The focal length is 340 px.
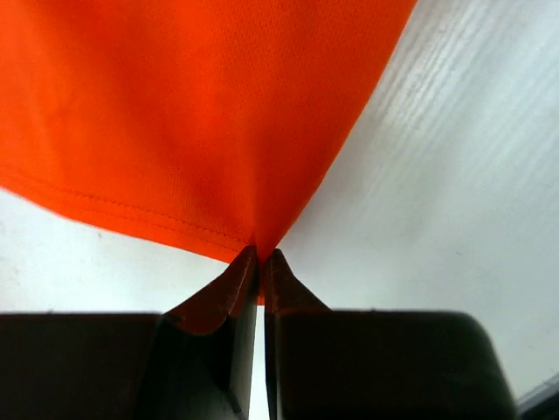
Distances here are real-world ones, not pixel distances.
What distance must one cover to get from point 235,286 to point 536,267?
0.141 meters

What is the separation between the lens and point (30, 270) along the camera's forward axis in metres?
0.207

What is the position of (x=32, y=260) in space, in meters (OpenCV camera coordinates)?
(-0.145, 0.027, 0.201)

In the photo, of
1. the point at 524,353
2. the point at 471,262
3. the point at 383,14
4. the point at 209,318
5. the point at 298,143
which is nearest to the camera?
the point at 209,318

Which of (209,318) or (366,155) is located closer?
(209,318)

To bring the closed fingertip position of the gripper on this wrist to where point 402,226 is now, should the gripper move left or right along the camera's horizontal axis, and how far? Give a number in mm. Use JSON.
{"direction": "right", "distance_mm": 62}

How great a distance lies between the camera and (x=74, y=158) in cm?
14.8

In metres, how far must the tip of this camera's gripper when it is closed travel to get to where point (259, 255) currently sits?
0.006

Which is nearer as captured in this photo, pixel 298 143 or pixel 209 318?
pixel 209 318

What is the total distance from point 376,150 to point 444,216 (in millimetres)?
44

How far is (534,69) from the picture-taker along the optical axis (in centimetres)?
11.1

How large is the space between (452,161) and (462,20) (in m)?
0.049

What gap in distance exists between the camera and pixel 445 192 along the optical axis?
5.49 inches

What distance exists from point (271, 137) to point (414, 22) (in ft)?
0.199

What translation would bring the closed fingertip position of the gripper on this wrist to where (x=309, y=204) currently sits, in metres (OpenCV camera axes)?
(0.021, -0.022, 0.003)

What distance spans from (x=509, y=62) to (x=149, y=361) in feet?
0.442

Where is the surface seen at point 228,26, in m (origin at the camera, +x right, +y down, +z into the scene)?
(-0.016, -0.062, 0.111)

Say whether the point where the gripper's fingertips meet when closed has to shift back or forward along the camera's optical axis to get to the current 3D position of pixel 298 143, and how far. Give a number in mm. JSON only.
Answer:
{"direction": "back", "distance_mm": 19}

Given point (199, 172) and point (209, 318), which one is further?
point (199, 172)

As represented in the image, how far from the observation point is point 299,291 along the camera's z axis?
0.094 meters

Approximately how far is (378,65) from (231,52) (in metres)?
0.050

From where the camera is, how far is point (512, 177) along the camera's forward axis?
132mm

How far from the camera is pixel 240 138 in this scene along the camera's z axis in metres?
0.133

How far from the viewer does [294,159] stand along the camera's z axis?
0.135 meters

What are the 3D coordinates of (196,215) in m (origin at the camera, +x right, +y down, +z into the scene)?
(-0.036, 0.000, 0.155)

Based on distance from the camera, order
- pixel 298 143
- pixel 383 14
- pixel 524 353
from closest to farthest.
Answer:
pixel 383 14 < pixel 298 143 < pixel 524 353

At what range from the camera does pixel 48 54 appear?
0.411 ft
